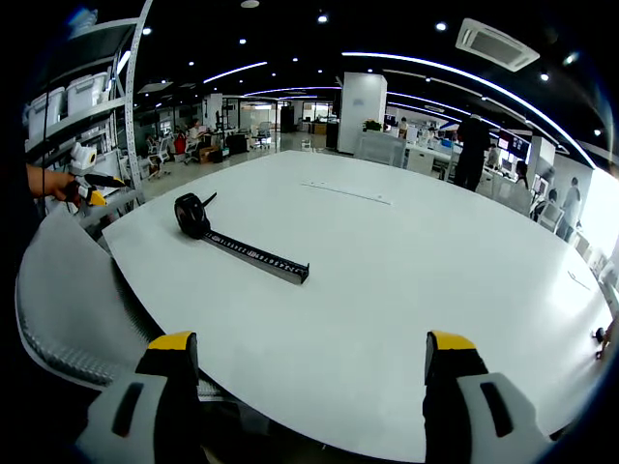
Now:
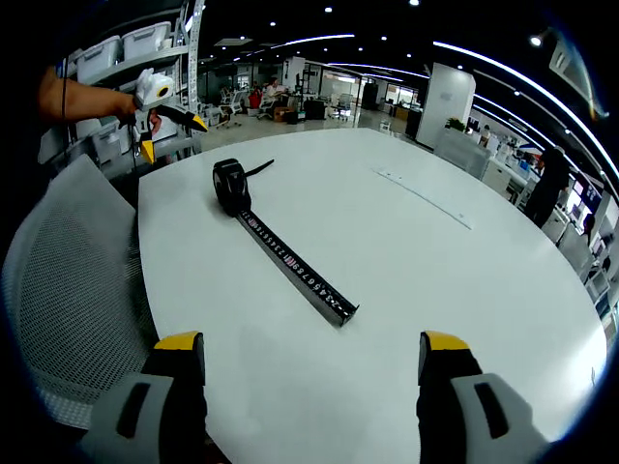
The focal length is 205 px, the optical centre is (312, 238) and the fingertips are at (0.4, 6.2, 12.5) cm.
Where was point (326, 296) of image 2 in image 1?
[284, 267]
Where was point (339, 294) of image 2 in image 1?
[293, 262]
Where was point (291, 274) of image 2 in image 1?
[256, 262]
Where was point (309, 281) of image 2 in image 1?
[269, 262]
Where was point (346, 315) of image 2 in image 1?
[303, 275]
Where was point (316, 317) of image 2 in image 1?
[282, 283]
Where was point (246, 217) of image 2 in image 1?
[209, 235]
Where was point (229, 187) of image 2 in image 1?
[192, 215]
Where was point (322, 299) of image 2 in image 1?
[283, 269]
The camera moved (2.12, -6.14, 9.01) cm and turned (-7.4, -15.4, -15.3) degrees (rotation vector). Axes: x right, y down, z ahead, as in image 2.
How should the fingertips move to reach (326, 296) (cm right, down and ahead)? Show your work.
In image 1: (284, 267)
Lens distortion: small
Corrected for the turn = (284, 267) rotated by (7.4, 15.4, 15.3) degrees = (336, 239)
Shift in y = 239 - 296 = -57 px
Pixels from centre = 239 - 238 = 1 px
Depth = (focal length × move down - pixels from centre × move ahead) / shift = (205 × (-6.14) - 1 × 9.01) / (-57) = (-1258.7 - 9.01) / (-57) = -1267.71 / (-57) = 22.2 cm
Right of the camera = (x - centre x) × depth / focal length = (326 - 312) × 22.2 / 205 = 1.5 cm
Down from the camera = (y - centre y) × depth / focal length = (296 - 238) × 22.2 / 205 = 6.3 cm
Offset = (right, down, depth) - fingertips = (1.5, 6.3, 22.2) - (0.4, 6.2, 12.5) = (1.1, 0.1, 9.7) cm
Between the fingers? no
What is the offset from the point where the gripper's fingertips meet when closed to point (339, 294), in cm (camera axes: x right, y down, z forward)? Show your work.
In image 1: (293, 262)
Lens distortion: small
Corrected for the turn = (293, 262) rotated by (7.4, 15.4, 15.3) degrees = (346, 237)
Shift in y = 237 - 294 = -57 px
Pixels from centre = 237 - 238 = -1 px
Depth = (focal length × move down - pixels from centre × move ahead) / shift = (205 × (-6.14) - (-1) × 9.01) / (-57) = (-1258.7 - (-9.01)) / (-57) = -1249.69 / (-57) = 21.9 cm
Right of the camera ≈ 3.1 cm
Down from the camera ≈ 6.1 cm
Offset = (right, down, depth) - fingertips = (3.1, 6.1, 21.9) - (0.4, 6.2, 12.5) = (2.7, -0.1, 9.4) cm
Between the fingers? no
